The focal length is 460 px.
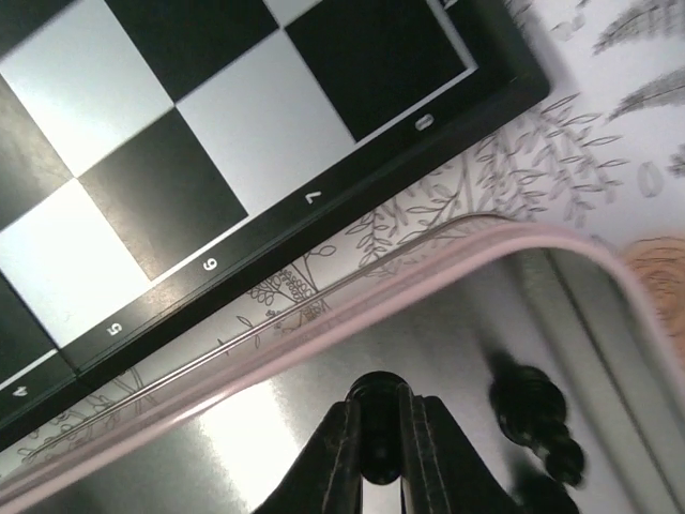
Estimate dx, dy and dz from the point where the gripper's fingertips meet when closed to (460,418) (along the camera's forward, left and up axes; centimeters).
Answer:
(3.4, -2.4, -1.1)

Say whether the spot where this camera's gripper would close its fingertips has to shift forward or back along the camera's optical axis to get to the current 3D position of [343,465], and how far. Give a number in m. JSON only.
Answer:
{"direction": "back", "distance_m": 0.028}

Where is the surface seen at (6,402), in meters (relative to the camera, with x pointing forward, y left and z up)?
(0.131, 0.090, -0.039)

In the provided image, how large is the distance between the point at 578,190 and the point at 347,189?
0.064 m

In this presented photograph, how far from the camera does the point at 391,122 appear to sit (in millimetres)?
108

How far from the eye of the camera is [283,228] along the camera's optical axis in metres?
0.115

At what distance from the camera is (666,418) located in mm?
126

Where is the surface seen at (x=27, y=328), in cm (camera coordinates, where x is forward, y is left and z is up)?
(12.7, 8.3, -1.9)

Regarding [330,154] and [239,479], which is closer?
[330,154]

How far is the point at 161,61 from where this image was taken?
0.368 feet

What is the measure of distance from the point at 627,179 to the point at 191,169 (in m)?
0.114

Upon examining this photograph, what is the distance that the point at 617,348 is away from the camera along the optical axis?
125 mm

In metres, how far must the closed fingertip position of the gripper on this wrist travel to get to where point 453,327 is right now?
0.040

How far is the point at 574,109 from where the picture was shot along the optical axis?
11.8 cm

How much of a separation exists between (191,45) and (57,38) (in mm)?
32

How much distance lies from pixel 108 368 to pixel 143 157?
0.057 meters

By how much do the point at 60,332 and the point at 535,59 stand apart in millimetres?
137

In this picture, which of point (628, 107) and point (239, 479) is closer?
point (628, 107)

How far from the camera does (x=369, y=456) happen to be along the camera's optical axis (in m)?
0.084

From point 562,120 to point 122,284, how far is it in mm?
123

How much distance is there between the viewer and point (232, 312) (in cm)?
13.6

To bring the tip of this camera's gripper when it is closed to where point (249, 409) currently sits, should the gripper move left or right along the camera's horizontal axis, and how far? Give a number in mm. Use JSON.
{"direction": "left", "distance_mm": 36}

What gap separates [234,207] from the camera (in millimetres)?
115

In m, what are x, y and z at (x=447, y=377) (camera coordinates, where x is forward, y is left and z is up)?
(0.127, -0.030, -0.034)
